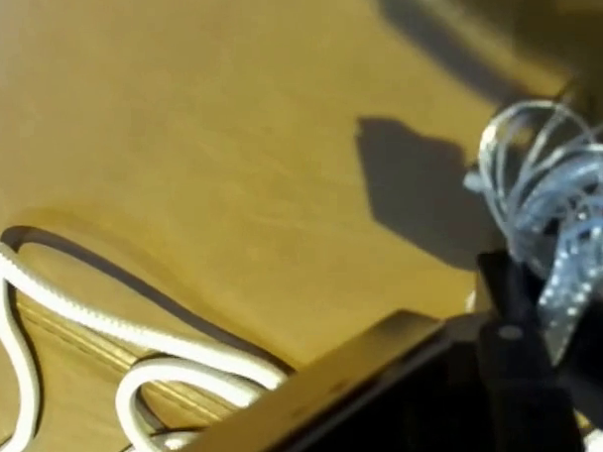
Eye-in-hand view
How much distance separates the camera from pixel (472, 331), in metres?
0.13 metres
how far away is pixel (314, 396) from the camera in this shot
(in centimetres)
11 centimetres
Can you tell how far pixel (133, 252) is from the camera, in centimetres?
22 centimetres
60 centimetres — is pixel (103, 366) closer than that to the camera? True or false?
True
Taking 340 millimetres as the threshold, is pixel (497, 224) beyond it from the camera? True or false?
False
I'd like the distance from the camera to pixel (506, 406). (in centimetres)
10 centimetres
